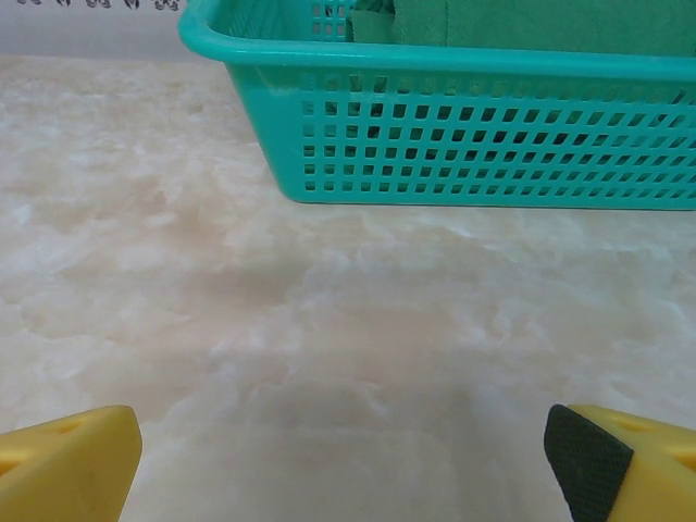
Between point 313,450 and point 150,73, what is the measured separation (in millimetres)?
358

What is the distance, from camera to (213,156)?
295mm

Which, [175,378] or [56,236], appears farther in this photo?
[56,236]

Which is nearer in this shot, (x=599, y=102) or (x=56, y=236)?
(x=599, y=102)

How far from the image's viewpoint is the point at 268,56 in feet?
0.544

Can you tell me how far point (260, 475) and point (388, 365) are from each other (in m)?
0.070

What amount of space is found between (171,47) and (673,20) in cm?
39.1

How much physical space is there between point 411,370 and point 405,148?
112 millimetres

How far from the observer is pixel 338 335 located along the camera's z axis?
0.203 meters

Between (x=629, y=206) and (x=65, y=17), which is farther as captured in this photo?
(x=65, y=17)

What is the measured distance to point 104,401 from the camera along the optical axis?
17.5 cm

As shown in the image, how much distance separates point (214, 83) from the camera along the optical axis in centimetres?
36.9

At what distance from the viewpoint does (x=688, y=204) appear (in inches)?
10.72

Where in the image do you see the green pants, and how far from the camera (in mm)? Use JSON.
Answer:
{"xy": [522, 22], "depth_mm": 228}

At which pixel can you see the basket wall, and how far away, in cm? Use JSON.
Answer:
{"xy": [489, 141], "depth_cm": 21.9}

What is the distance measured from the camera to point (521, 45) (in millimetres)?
228

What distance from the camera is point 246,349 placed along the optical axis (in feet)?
0.640

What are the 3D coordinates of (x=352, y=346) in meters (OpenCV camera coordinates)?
(0.002, 0.037, 0.199)

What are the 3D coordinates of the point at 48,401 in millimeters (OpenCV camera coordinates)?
(-123, 56, 173)
